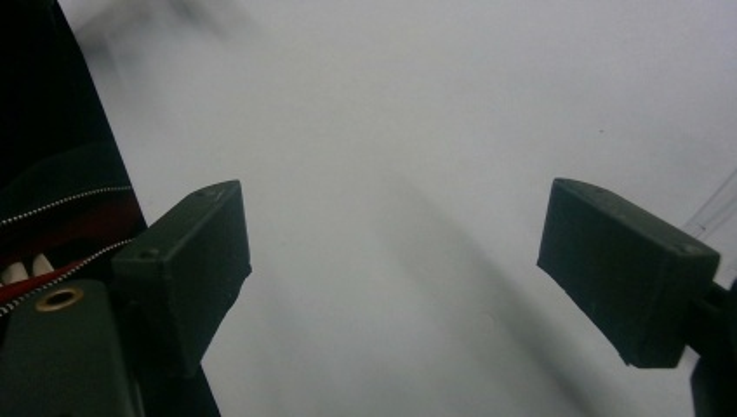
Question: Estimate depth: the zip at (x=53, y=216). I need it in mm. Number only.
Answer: 219

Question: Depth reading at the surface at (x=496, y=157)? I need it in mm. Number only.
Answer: 160

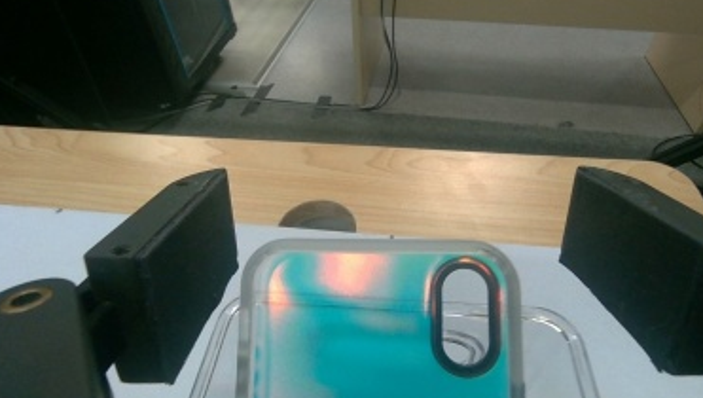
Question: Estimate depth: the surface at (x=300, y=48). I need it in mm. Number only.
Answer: 1922

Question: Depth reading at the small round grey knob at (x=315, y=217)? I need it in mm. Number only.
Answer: 269

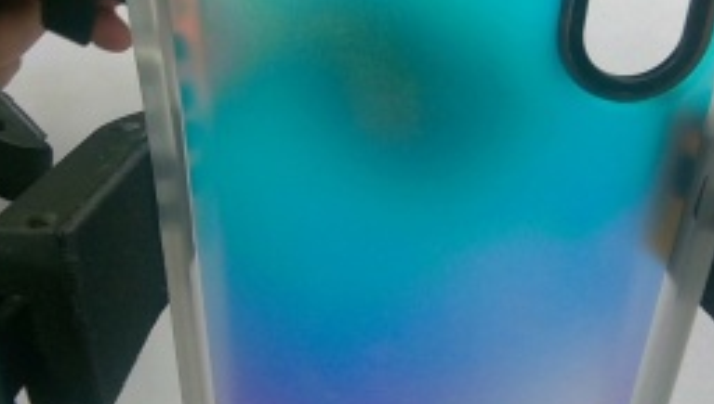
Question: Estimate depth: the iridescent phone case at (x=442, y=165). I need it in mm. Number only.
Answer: 83

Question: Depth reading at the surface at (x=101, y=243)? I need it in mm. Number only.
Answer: 75

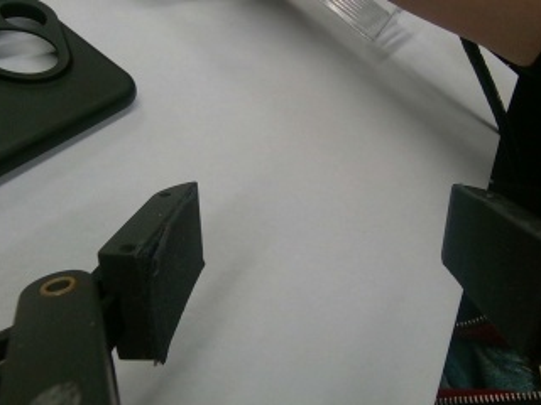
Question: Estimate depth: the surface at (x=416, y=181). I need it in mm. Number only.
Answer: 256

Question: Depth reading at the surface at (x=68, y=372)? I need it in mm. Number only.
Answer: 48

